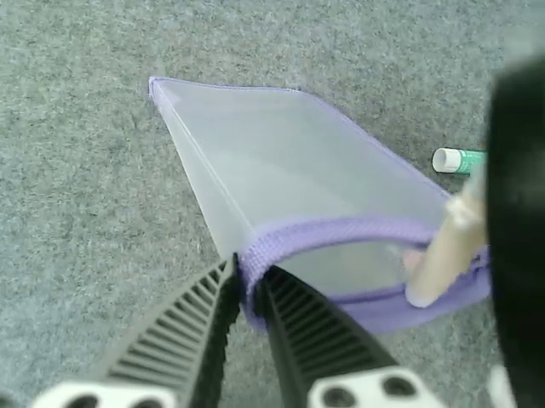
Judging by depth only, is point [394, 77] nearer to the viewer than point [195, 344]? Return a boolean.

False

